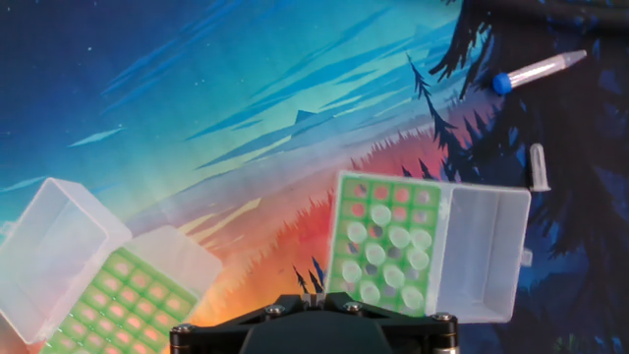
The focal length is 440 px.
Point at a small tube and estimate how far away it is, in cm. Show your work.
Position in the image: (507, 82)
Opposite edges: (493, 87), (581, 50)
Size in pixels = sqrt((581 - 493)**2 + (87 - 50)**2) = 95 px
True size ~ 10.7 cm
Depth = focal length * true size / size in pixels = 440 * 10.7 / 95 = 49.6 cm
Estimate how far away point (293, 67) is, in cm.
49.4
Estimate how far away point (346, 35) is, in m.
0.491
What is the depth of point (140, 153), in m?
0.502
